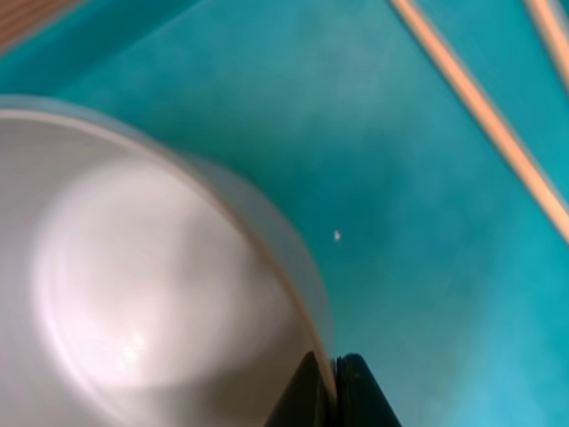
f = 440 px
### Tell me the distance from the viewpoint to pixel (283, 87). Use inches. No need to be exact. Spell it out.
Seven inches

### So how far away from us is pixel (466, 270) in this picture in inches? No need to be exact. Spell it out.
Seven inches

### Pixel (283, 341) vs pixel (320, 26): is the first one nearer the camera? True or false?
True

